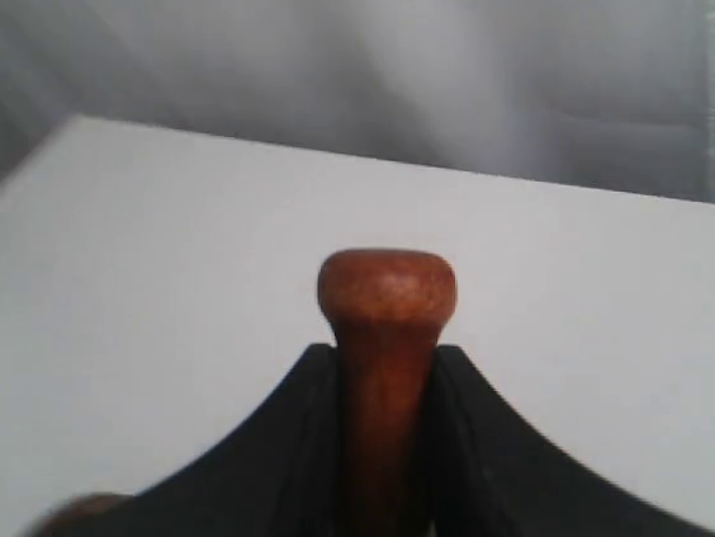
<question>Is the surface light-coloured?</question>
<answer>Yes, it's pale grey or white.</answer>
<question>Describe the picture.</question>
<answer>A reddish-brown handle-like object with a rounded, wider top stands between dark gripper fingers, in front of a plain pale surface with a blurry grey background.</answer>
<question>Can you tell how far the point at <424, 259> is from the camera (mm)?</question>
<answer>108 mm</answer>
<question>Guess how far the point at <386, 349> is from the lens. (in mm)</question>
<answer>106 mm</answer>
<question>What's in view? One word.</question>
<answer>Handle</answer>
<question>Depth reading at the point at <105, 152> (mm)?</question>
<answer>815 mm</answer>
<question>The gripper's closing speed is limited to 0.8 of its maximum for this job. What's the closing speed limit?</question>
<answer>The closing speed limit is 0.8 of the gripper's maximum.</answer>
